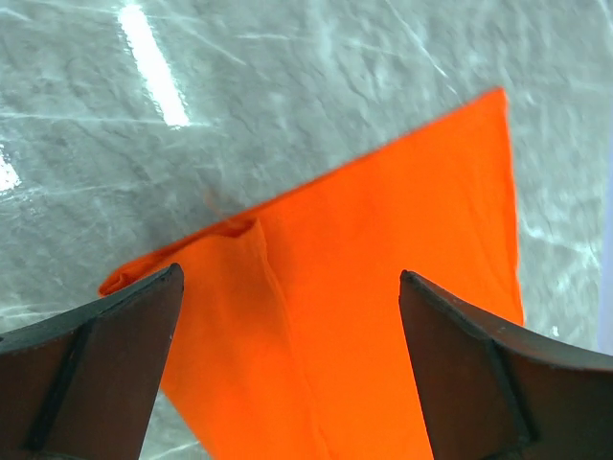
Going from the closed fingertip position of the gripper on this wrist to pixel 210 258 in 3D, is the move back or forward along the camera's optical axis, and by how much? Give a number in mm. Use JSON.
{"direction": "forward", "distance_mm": 91}

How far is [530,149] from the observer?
343 millimetres

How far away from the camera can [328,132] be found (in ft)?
0.821

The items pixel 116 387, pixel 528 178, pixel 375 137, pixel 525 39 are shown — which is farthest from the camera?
pixel 528 178

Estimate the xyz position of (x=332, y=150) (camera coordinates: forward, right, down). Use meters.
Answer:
(0.256, 0.019, -0.055)

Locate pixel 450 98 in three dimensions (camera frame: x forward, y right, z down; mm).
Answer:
(286, 112, -103)

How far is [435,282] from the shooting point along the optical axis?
33.7cm

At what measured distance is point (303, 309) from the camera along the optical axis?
0.926 ft

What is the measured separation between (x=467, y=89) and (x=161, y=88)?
22.7 centimetres

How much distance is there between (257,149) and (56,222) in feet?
0.388

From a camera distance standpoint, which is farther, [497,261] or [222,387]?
[497,261]

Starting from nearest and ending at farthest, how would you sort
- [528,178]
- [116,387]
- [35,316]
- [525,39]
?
[116,387] < [35,316] < [525,39] < [528,178]

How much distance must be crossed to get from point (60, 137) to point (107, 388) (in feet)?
0.483

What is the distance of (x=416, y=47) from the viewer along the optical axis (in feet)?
0.854

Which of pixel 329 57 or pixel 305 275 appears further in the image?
pixel 305 275

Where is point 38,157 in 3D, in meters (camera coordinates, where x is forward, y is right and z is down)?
(0.186, -0.133, -0.037)

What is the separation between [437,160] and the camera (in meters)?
0.297

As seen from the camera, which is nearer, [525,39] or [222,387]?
[222,387]

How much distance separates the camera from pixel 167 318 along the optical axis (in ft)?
0.437

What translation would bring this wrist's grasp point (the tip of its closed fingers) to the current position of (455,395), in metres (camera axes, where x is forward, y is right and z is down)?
(-0.055, 0.044, 0.024)

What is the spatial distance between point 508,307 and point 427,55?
0.276 metres

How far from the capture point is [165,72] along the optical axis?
0.199m

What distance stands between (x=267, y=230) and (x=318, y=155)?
0.199 feet

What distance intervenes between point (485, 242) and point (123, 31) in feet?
1.070

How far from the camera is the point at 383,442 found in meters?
0.370

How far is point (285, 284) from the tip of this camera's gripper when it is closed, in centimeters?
12.3

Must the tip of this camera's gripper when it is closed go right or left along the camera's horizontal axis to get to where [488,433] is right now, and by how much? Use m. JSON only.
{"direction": "right", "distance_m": 0.044}
